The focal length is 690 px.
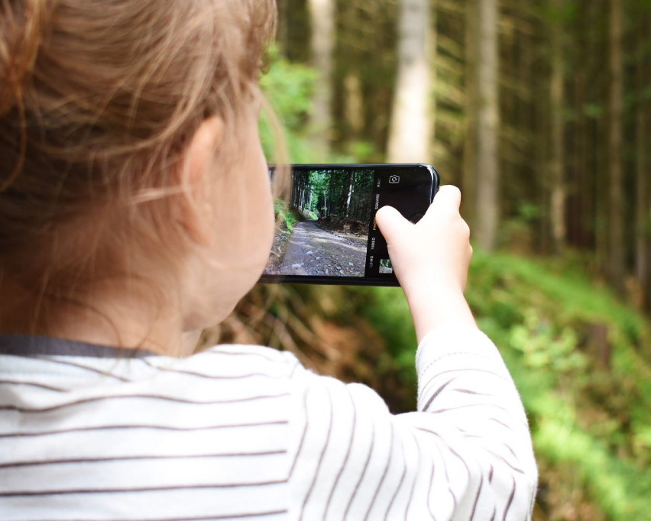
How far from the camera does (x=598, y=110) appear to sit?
16840 mm

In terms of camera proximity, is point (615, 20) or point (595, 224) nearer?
point (615, 20)

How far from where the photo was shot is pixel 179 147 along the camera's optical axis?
89 centimetres

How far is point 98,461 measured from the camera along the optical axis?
2.66 ft

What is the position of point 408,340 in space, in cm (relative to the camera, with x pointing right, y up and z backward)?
(59, -57, -493)

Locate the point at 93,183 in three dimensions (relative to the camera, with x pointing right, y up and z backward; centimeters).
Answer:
(-28, 9, -85)

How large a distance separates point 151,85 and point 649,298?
21.8m

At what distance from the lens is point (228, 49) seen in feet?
3.03

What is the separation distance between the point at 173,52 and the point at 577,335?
823 cm

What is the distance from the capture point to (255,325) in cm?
371

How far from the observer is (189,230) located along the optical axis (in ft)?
3.05

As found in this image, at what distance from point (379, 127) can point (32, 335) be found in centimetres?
1805

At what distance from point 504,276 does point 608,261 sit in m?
10.1

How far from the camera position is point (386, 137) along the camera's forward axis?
19797mm

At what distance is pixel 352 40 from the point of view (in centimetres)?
1403

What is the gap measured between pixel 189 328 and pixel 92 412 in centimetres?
25

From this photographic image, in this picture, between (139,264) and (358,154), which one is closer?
(139,264)

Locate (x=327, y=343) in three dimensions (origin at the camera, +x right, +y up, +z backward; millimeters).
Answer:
(13, -520, -4351)

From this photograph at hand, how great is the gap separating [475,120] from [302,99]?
25.6ft

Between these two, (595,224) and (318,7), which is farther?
(595,224)

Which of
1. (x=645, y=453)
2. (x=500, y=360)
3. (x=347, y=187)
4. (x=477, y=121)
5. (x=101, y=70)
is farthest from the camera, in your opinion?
(x=477, y=121)

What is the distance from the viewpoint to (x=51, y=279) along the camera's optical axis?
90 cm

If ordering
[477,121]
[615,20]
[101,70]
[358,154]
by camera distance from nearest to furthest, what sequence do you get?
[101,70] → [358,154] → [477,121] → [615,20]
